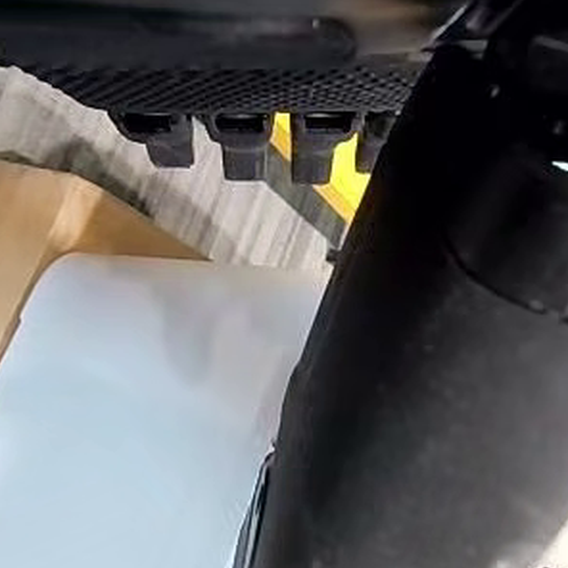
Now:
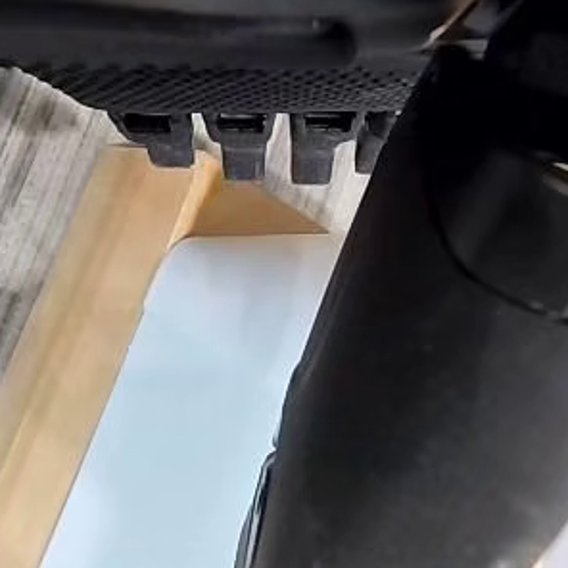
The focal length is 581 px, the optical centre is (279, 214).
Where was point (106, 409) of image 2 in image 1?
out of view
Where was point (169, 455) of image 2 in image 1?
[21, 482]
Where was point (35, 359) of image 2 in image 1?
out of view
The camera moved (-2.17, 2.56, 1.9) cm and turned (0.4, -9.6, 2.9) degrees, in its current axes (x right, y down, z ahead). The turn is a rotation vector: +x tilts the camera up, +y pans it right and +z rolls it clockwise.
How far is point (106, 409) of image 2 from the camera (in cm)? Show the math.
In image 1: out of view, so can't triangulate
Estimated depth ≈ 44.1 cm
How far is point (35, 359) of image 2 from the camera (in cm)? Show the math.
In image 1: out of view, so can't triangulate
Estimated depth ≈ 52.5 cm
